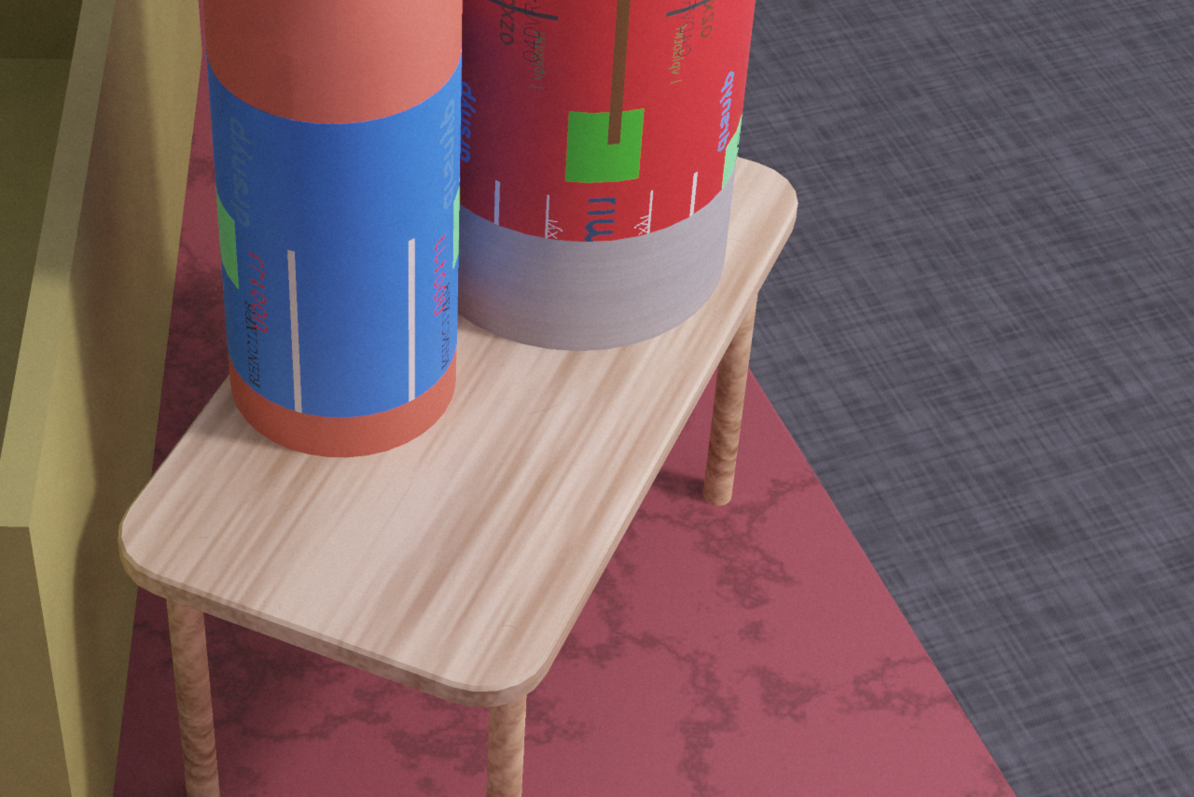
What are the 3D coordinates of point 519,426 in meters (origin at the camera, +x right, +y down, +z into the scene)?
(-0.021, 0.008, 0.675)

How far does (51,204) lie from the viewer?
2.156ft

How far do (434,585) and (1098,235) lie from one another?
140.8cm

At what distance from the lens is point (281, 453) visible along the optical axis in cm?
66.4

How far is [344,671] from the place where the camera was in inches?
30.31

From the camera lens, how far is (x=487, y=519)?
2.137 ft

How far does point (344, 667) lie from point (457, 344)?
128 mm

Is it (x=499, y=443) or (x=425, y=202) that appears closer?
(x=425, y=202)

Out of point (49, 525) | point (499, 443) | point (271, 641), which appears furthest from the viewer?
point (271, 641)

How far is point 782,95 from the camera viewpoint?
2069 millimetres

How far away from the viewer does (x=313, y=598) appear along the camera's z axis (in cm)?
63.0

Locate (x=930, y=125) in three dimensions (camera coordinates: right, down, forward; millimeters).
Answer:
(269, -220, 2051)

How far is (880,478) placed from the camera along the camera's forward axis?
5.803ft

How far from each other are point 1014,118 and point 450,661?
59.86 inches

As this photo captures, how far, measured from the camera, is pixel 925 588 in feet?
5.573

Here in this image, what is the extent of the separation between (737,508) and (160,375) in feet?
0.647

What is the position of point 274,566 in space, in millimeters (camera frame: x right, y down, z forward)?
(-81, 42, 636)

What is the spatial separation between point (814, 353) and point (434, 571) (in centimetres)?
123.6

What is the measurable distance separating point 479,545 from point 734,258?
13.2 centimetres

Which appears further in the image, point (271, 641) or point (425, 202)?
point (271, 641)

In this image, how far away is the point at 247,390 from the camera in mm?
662

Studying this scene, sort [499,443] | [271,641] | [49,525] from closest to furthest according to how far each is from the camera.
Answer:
[49,525] < [499,443] < [271,641]

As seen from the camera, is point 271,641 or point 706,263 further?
point 271,641
